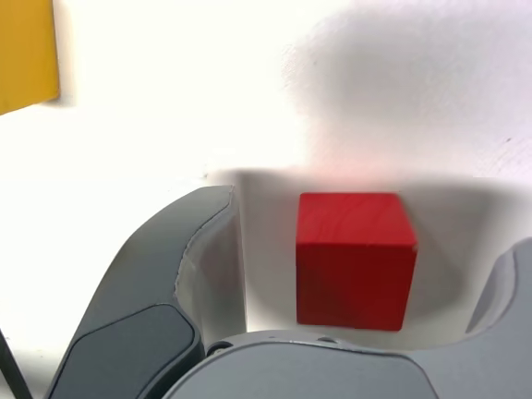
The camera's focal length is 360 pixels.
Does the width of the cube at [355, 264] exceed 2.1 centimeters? yes
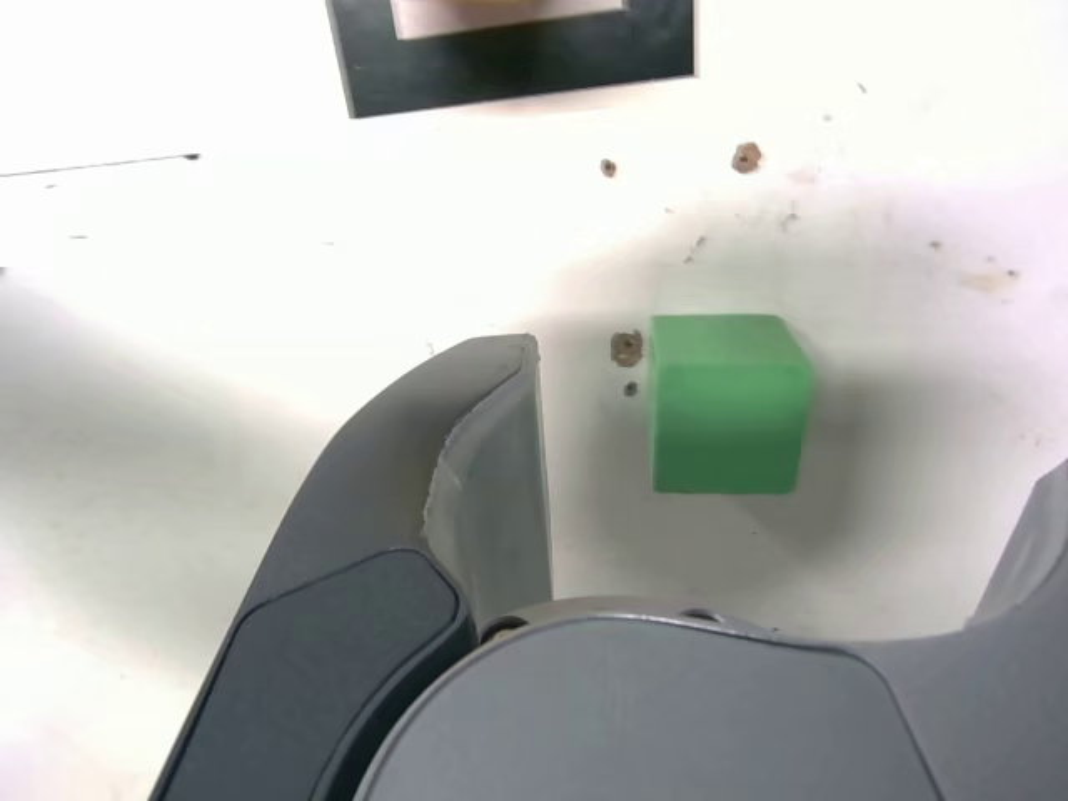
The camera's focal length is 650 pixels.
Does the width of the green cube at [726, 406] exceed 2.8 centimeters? yes
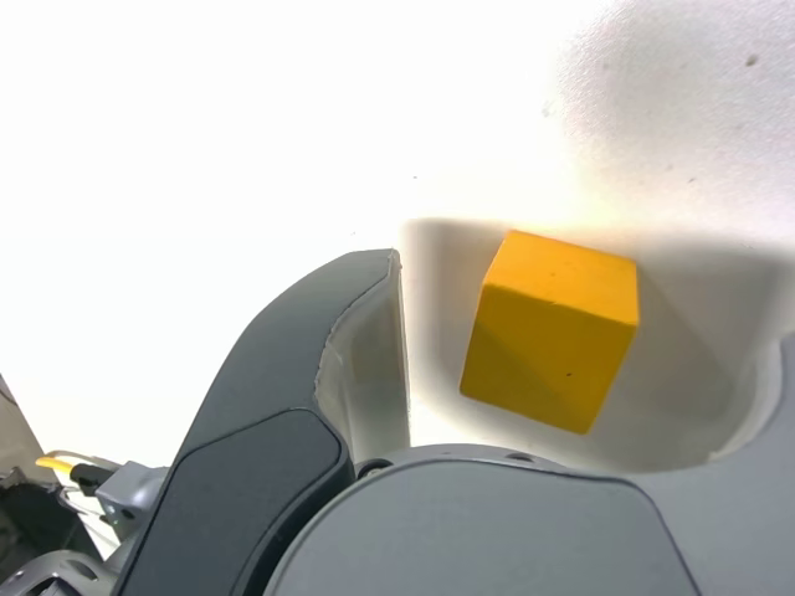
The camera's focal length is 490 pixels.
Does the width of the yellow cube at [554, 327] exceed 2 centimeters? yes
